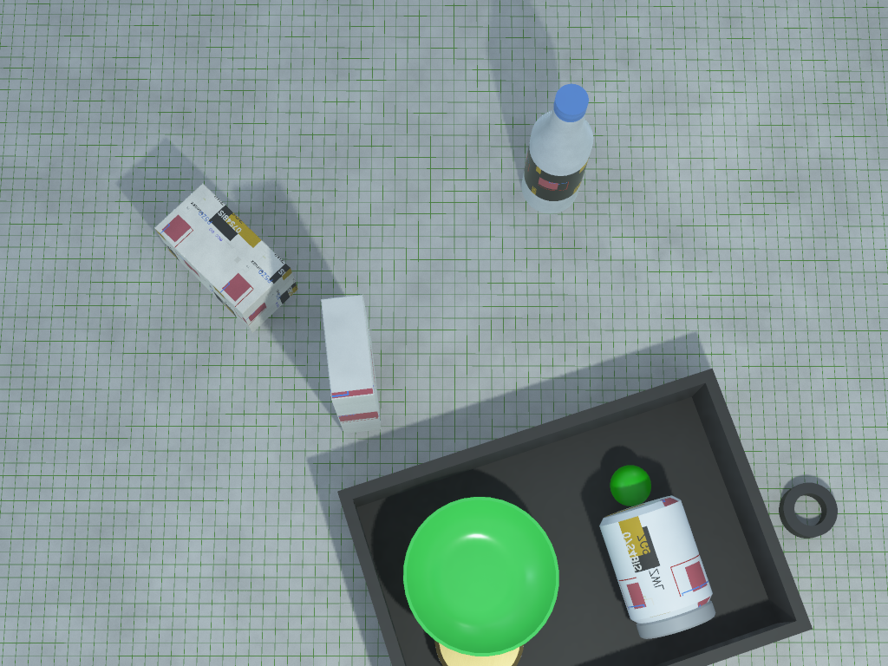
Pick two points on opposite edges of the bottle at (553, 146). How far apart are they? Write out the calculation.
Physical size ≈ 5.8 cm
Endpoints: (530, 139), (588, 157)
Size in pixels = √((588 − 530)² + (157 − 139)²) = 61 px
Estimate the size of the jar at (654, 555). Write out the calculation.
Physical size ≈ 11.9 cm
Endpoints: (638, 505), (679, 630)
Size in pixels = √((679 − 638)² + (630 − 505)²) = 132 px
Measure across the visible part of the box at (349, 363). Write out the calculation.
Physical size ≈ 4.0 cm
Endpoints: (328, 366), (373, 361)
Size in pixels = √((373 − 328)² + (366 − 361)²) = 45 px
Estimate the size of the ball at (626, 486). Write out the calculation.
Physical size ≈ 3.8 cm
Endpoints: (612, 494), (648, 476)
Size in pixels = √((648 − 612)² + (494 − 476)²) = 40 px
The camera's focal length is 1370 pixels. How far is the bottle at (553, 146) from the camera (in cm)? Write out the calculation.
Depth = focal length × physical size ÷ size in pixels = 1370 × 5.8 ÷ 61 = 130.3 cm
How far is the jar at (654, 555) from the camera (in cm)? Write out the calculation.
Depth = focal length × physical size ÷ size in pixels = 1370 × 11.9 ÷ 132 = 123.5 cm
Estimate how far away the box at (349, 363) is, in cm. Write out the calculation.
Depth = focal length × physical size ÷ size in pixels = 1370 × 4.0 ÷ 45 = 121.8 cm
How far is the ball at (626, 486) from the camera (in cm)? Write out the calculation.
Depth = focal length × physical size ÷ size in pixels = 1370 × 3.8 ÷ 40 = 130.2 cm
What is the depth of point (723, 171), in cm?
145.3
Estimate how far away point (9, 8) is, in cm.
148.8
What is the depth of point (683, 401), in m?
1.391
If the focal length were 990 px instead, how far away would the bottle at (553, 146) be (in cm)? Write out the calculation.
Depth = focal length × physical size ÷ size in pixels = 990 × 5.8 ÷ 61 = 94.1 cm
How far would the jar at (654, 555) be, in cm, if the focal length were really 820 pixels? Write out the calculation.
Depth = focal length × physical size ÷ size in pixels = 820 × 11.9 ÷ 132 = 73.9 cm
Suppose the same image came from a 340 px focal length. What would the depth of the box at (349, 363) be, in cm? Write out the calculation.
Depth = focal length × physical size ÷ size in pixels = 340 × 4.0 ÷ 45 = 30.2 cm
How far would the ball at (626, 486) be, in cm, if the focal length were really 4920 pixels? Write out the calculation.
Depth = focal length × physical size ÷ size in pixels = 4920 × 3.8 ÷ 40 = 467.4 cm
